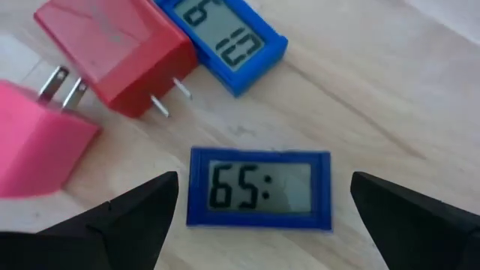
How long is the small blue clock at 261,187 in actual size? approx. 6.1 centimeters
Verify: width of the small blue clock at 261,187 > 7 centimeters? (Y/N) N
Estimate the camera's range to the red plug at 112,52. approx. 9.6 centimeters
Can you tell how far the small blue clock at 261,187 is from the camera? approx. 10.5 centimeters
